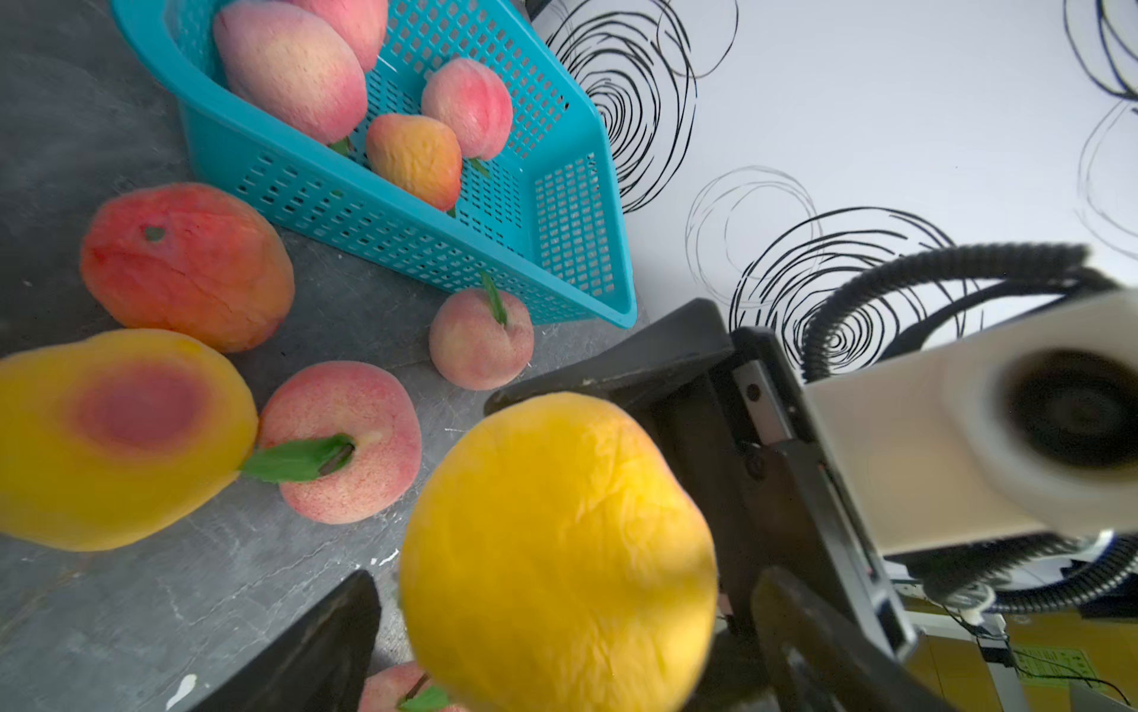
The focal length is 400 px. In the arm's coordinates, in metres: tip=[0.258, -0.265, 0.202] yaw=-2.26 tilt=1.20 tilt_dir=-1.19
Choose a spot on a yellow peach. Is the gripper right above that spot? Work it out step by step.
Yellow peach: at (554, 555)
Spot straight below the gripper: (565, 585)
Gap right in the picture ~ -0.021 m
Gap up in the picture ~ 0.005 m
Picture right, in the arm's axes = (cos(yaw), sin(yaw)) = (cos(-2.26), sin(-2.26)) = (-0.636, -0.772)
Picture up, in the arm's axes = (-sin(yaw), cos(yaw)) = (0.772, -0.636)
Move = gap right * picture right + gap up * picture up = -0.021 * (-0.636, -0.772) + 0.005 * (0.772, -0.636) = (0.017, 0.013) m
Target = tip + move = (0.258, -0.265) + (0.017, 0.013) = (0.275, -0.252) m
Length of the move = sqrt(0.017**2 + 0.013**2) = 0.021 m
Lined up (within 0.02 m)? 0.021 >= 0.02, so no
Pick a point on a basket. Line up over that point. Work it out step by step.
Basket: at (393, 235)
Spot straight below the gripper: (565, 585)
Gap right in the picture ~ -0.008 m
Gap up in the picture ~ 0.181 m
Picture right, in the arm's axes = (cos(yaw), sin(yaw)) = (cos(-2.26), sin(-2.26)) = (-0.636, -0.772)
Picture up, in the arm's axes = (-sin(yaw), cos(yaw)) = (0.772, -0.636)
Move = gap right * picture right + gap up * picture up = -0.008 * (-0.636, -0.772) + 0.181 * (0.772, -0.636) = (0.145, -0.109) m
Target = tip + move = (0.258, -0.265) + (0.145, -0.109) = (0.403, -0.374) m
Length of the move = sqrt(0.145**2 + (-0.109)**2) = 0.181 m
Lined up before moving (within 0.02 m)? 0.181 >= 0.02, so no
